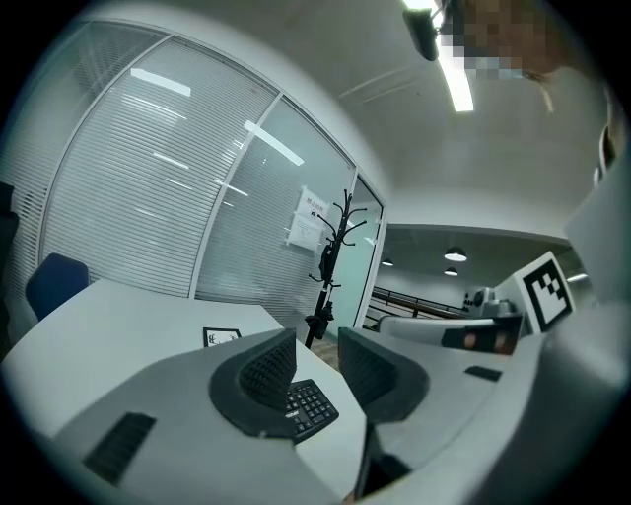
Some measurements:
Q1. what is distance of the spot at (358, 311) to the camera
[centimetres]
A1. That's 201.9 centimetres.

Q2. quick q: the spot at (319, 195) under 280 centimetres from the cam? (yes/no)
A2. Yes

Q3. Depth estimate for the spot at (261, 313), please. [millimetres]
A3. The camera is 854 millimetres from the spot at (261, 313).

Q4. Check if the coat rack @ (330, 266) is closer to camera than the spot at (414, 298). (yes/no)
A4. Yes

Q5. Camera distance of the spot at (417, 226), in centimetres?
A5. The camera is 195.1 centimetres from the spot at (417, 226).

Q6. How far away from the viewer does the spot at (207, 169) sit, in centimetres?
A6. 67.2 centimetres or so.

